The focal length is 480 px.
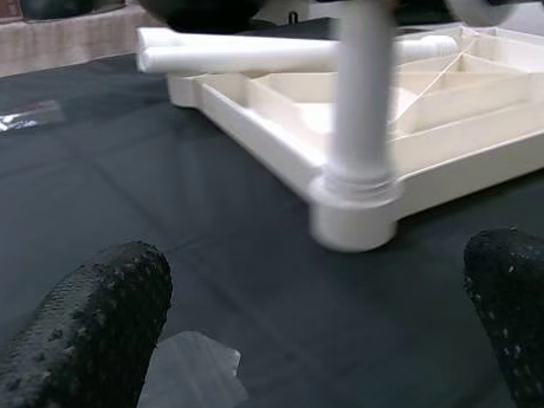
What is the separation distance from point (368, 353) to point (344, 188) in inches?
3.62

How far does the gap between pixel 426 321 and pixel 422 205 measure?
0.313 ft

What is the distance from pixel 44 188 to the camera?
34.9cm

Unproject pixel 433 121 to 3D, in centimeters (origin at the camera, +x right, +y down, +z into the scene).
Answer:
(13.8, -7.0, 40.1)

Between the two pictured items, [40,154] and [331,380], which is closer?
[331,380]

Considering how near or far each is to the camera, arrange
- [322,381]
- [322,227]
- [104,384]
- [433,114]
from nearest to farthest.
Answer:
[104,384] < [322,381] < [322,227] < [433,114]

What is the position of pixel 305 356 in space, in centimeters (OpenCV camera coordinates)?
(1.5, 6.7, 20.6)

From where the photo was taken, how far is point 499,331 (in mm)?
85

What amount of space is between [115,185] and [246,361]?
19.7cm

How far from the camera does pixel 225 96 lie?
0.466 metres

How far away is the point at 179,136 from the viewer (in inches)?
17.00

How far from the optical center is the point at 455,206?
0.999 ft

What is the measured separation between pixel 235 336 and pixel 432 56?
400mm

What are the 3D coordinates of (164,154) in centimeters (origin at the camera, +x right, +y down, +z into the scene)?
(-8.8, -4.1, 39.8)

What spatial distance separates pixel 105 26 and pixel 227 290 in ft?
3.082

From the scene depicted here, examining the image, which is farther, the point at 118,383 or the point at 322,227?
the point at 322,227

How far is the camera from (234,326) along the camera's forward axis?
22.3 centimetres

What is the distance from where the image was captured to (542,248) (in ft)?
0.259

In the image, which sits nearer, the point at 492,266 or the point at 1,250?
the point at 492,266

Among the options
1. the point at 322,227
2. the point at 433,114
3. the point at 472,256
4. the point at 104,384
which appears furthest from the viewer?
the point at 433,114

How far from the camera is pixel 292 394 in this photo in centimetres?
18.9

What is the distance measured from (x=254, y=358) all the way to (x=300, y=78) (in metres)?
0.330

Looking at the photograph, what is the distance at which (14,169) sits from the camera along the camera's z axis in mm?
380
